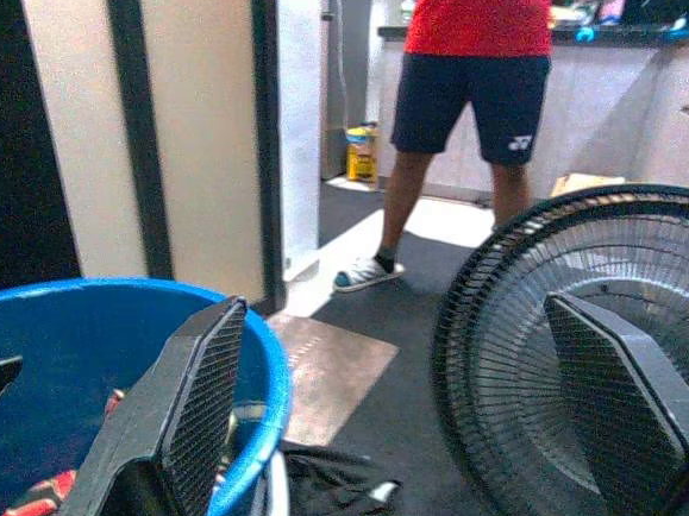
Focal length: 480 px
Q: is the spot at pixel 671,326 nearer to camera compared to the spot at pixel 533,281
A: yes
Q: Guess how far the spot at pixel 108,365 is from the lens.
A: approximately 45.7 cm
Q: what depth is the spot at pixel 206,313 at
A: approximately 10.7 cm
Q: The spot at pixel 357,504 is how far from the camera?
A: approximately 56.6 cm
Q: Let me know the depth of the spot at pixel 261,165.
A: approximately 119.3 cm
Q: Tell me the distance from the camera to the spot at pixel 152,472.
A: approximately 6.7 cm
